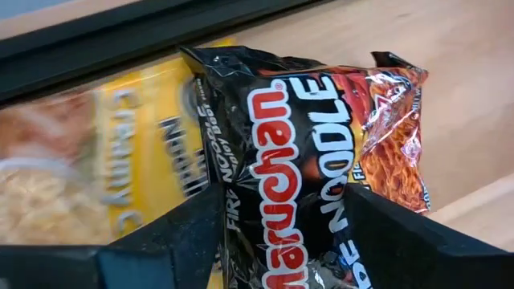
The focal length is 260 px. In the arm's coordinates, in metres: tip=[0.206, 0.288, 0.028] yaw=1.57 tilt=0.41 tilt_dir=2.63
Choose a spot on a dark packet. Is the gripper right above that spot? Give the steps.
Dark packet: at (313, 152)
Spot straight below the gripper: (283, 192)
Gap right in the image ≈ 0.004 m
Gap up in the image ≈ 0.016 m
Image right, in the arm's axes = (cos(yaw), sin(yaw)) = (cos(1.57), sin(1.57)) = (0.001, 1.000)
Image up, in the arm's axes = (-sin(yaw), cos(yaw)) = (-1.000, 0.001)
Move = gap right × image right + gap up × image up = 0.004 × (0.001, 1.000) + 0.016 × (-1.000, 0.001) = (-0.016, 0.004) m
Target = tip + move = (0.206, 0.288) + (-0.016, 0.004) = (0.190, 0.292) m
Distance to move = √((-0.016)² + 0.004²) = 0.016 m
Lined up (within 0.02 m)? 0.016 < 0.02, so yes
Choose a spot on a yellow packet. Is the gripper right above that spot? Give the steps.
Yellow packet: at (89, 161)
Spot straight below the gripper: (283, 192)
Gap right in the image ≈ -0.076 m
Gap up in the image ≈ 0.013 m
Image right, in the arm's axes = (cos(yaw), sin(yaw)) = (cos(1.57), sin(1.57)) = (0.001, 1.000)
Image up, in the arm's axes = (-sin(yaw), cos(yaw)) = (-1.000, 0.001)
Move = gap right × image right + gap up × image up = -0.076 × (0.001, 1.000) + 0.013 × (-1.000, 0.001) = (-0.013, -0.076) m
Target = tip + move = (0.206, 0.288) + (-0.013, -0.076) = (0.193, 0.212) m
Distance to move = √((-0.013)² + (-0.076)²) = 0.077 m
Lined up (within 0.02 m)? 0.077 ≥ 0.02, so no
